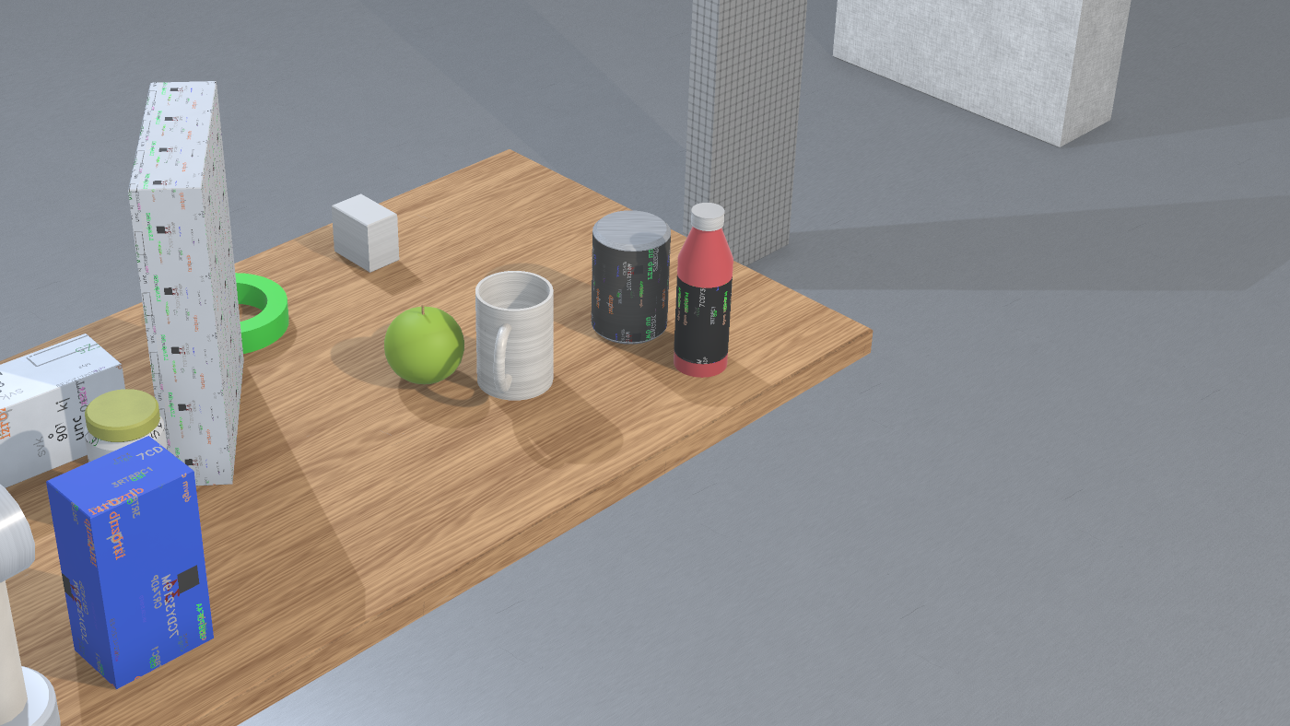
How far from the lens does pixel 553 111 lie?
373.3 cm

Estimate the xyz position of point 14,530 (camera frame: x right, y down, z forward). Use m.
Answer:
(-0.424, 0.112, 1.340)

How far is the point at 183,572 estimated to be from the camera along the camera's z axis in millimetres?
1490

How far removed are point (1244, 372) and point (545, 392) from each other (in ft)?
5.144

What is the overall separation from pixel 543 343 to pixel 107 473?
478mm

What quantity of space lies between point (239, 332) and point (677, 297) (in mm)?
405

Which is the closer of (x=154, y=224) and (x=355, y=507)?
(x=154, y=224)

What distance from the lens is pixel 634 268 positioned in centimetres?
186.3

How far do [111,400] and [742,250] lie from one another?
5.720 feet

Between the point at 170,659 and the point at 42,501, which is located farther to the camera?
the point at 42,501

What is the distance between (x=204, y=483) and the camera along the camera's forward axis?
67.11 inches

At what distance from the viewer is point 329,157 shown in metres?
3.555

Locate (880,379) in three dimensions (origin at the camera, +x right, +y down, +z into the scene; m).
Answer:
(0.354, 0.024, 3.000)

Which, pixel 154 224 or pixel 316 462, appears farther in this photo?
pixel 316 462

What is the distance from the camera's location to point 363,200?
202.6cm

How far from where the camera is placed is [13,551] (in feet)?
4.403

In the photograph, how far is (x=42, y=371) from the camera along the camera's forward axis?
1.706 metres
